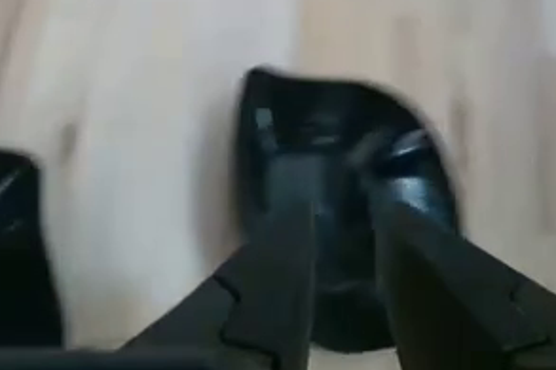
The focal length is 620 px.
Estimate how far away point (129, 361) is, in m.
0.035
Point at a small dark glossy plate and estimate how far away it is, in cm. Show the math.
Pixel: (336, 150)
Endpoints: (335, 349), (354, 82)
Apparent span = √((354 - 335)² + (349 - 82)²) = 268 px
Actual span ≈ 8.8 cm
Depth = focal length × actual span / apparent span = 620 × 8.8 / 268 = 20.4 cm
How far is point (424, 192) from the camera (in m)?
0.211
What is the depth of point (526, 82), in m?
0.291
